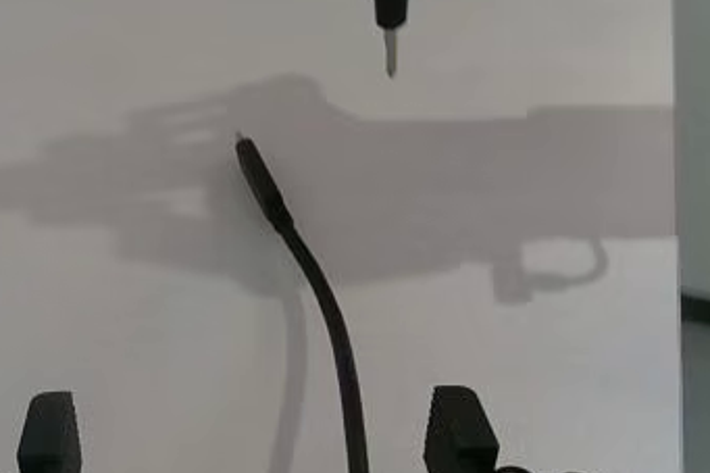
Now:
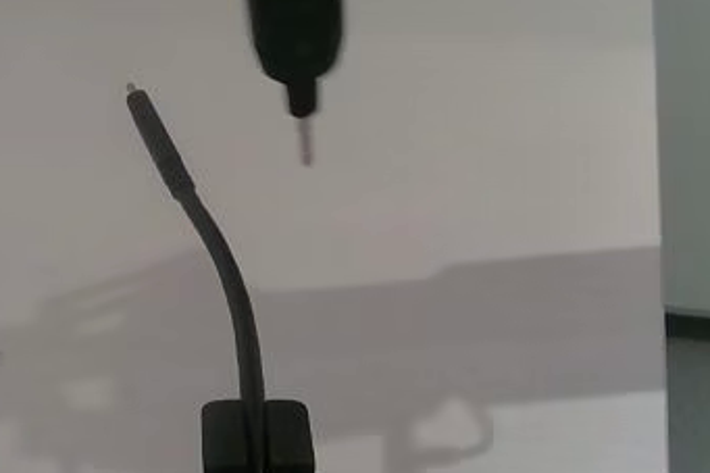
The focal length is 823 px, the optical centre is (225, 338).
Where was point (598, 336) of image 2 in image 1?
[612, 212]
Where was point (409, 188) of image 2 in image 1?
[412, 54]
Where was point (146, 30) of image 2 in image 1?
out of view
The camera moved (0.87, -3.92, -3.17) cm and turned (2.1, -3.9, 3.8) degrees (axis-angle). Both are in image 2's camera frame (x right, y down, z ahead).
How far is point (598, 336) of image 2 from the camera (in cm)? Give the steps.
Same point in image 1: (612, 212)
Lens distortion: small
Corrected for the turn = (612, 212) rotated by (-2.1, 3.9, -3.8) degrees = (672, 211)
Parallax in y = 211 − 336 = -125 px
Pixels from centre = 211 − 338 = -127 px
Depth = (focal length × move down − pixels from centre × move ahead) / parallax = (823 × (-3.92) − (-127) × (-3.17)) / (-125) = (-3226.16 − 402.59) / (-125) = -3628.75 / (-125) = 29.0 cm
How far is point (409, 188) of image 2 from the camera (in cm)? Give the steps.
Same point in image 1: (412, 54)
Lens distortion: small
Corrected for the turn = (412, 54) rotated by (-2.1, 3.9, -3.8) degrees = (451, 69)
Parallax in y = 69 − 188 = -119 px
Pixels from centre = 69 − 338 = -269 px
Depth = (focal length × move down − pixels from centre × move ahead) / parallax = (823 × (-3.92) − (-269) × (-3.17)) / (-119) = (-3226.16 − 852.73) / (-119) = -4078.89 / (-119) = 34.3 cm
